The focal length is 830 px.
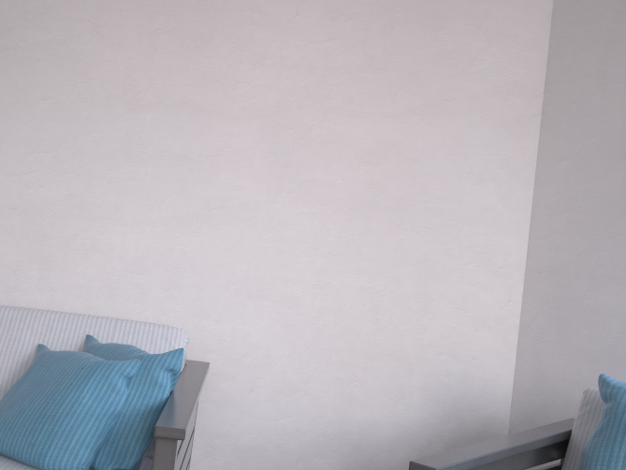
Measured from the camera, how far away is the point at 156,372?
2.15 metres

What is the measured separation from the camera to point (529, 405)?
2.71m

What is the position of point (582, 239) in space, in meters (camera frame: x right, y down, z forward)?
(0.85, 0.01, 2.65)

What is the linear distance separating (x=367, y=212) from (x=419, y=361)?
519 millimetres

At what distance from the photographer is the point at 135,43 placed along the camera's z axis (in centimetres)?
271

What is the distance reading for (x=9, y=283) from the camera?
8.73 ft

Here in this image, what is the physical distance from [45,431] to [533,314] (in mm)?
1564

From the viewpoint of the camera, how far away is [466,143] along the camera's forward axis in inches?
109

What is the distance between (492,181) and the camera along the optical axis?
9.11 ft

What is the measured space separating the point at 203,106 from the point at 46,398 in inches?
42.9

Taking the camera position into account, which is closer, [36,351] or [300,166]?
[36,351]

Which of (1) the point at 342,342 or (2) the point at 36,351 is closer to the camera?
(2) the point at 36,351

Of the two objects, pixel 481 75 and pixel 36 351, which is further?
pixel 481 75

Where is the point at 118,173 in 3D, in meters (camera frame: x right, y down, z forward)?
(-0.64, -0.20, 2.70)

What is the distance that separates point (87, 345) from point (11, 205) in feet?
1.96

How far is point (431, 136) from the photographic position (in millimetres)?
2767

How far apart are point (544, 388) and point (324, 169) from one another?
39.1 inches

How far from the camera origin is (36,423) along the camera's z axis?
206 centimetres

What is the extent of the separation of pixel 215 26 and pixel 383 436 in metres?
1.46

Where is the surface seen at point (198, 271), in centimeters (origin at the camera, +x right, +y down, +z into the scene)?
(-37, 12, 270)

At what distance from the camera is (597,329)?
8.51 feet
